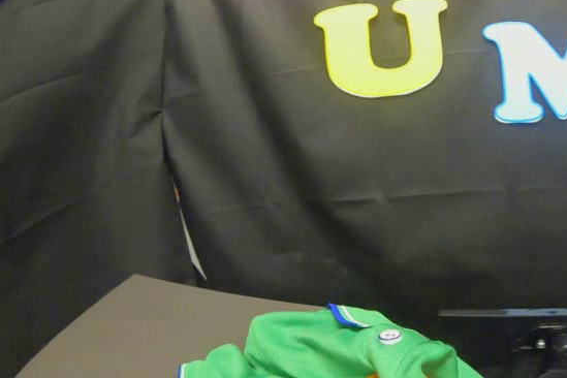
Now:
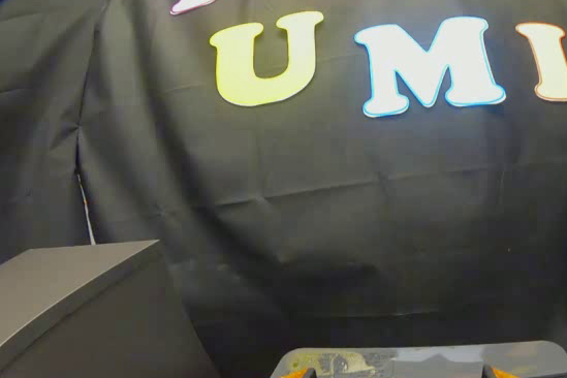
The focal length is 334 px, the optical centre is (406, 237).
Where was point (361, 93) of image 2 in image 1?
[492, 95]
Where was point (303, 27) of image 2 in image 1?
[424, 14]
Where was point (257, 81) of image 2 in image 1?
[376, 70]
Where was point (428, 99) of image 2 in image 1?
[562, 111]
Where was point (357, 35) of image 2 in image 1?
[486, 30]
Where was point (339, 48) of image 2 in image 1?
[465, 41]
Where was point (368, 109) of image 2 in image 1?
[499, 114]
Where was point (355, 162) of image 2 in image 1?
[486, 169]
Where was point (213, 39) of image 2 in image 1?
[317, 19]
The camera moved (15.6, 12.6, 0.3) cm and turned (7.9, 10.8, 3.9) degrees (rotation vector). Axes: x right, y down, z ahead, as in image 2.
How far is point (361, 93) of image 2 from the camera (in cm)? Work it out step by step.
In image 1: (492, 95)
Lens distortion: too large to triangulate
Estimated depth ≈ 74.9 cm
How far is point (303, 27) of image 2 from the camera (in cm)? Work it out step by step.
In image 1: (424, 14)
Lens distortion: too large to triangulate
Estimated depth ≈ 68.9 cm
